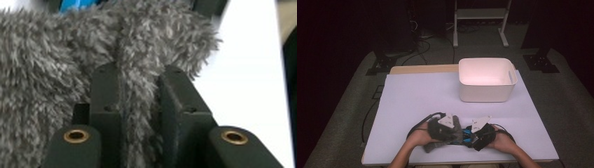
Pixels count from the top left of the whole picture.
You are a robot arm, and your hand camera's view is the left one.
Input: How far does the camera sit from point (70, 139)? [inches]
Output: 2.5 inches
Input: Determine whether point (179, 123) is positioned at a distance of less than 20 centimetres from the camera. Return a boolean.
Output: True
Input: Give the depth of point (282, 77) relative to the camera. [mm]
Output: 175 millimetres
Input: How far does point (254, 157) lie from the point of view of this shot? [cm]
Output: 6.2 centimetres
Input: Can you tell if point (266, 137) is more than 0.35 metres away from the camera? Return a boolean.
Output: False
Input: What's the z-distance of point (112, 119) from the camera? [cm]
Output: 6.7 centimetres
